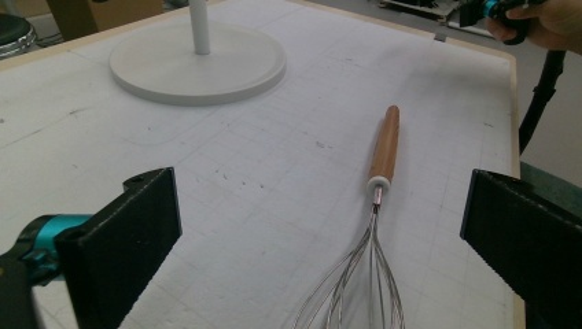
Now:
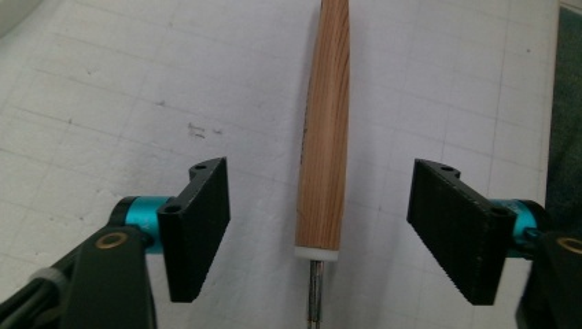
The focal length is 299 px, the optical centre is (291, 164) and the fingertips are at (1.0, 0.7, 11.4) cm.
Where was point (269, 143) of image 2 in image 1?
[355, 156]
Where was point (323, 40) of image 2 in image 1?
[387, 120]
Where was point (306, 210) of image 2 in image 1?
[376, 164]
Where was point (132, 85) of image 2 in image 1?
[293, 124]
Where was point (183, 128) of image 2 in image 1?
[313, 142]
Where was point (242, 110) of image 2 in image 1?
[343, 142]
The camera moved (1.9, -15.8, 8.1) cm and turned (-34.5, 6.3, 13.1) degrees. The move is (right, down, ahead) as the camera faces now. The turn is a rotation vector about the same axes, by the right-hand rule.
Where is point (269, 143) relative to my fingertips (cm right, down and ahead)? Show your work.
Same point in image 1: (355, 156)
Lens distortion: small
Without the rotation = (355, 156) rotated by (34.5, -6.3, -13.1) degrees = (303, -65)
Disparity in y = -65 - 143 = -208 px
Pixels from centre = -65 - 164 = -229 px
Depth = (focal length · move down - pixels from centre · move ahead) / disparity = (299 · (-15.8) - (-229) · 8.1) / (-208) = (-4724.2 - (-1854.9)) / (-208) = -2869.3 / (-208) = 13.8 cm
Right of the camera = (x - centre x) · depth / focal length = (269 - 291) · 13.8 / 299 = -1.0 cm
Down from the camera = (y - centre y) · depth / focal length = (143 - 164) · 13.8 / 299 = -1.0 cm
From the fingertips = (right, down, depth) - fingertips = (-1.0, -1.0, 13.8) - (1.0, 0.7, 11.4) = (-2.0, -1.7, 2.4) cm
Is that point where the fingertips would close? no
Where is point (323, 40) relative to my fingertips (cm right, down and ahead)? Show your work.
Same point in image 1: (387, 120)
Lens distortion: small
Without the rotation = (387, 120) rotated by (34.5, -6.3, -13.1) degrees = (337, -134)
Disparity in y = -134 - 40 = -174 px
Pixels from centre = -134 - 164 = -298 px
Depth = (focal length · move down - pixels from centre · move ahead) / disparity = (299 · (-15.8) - (-298) · 8.1) / (-174) = (-4724.2 - (-2413.8)) / (-174) = -2310.4 / (-174) = 13.3 cm
Right of the camera = (x - centre x) · depth / focal length = (323 - 291) · 13.3 / 299 = 1.4 cm
Down from the camera = (y - centre y) · depth / focal length = (40 - 164) · 13.3 / 299 = -5.5 cm
From the fingertips = (right, down, depth) - fingertips = (1.4, -5.5, 13.3) - (1.0, 0.7, 11.4) = (0.4, -6.2, 1.9) cm
Is that point where the fingertips would close? no
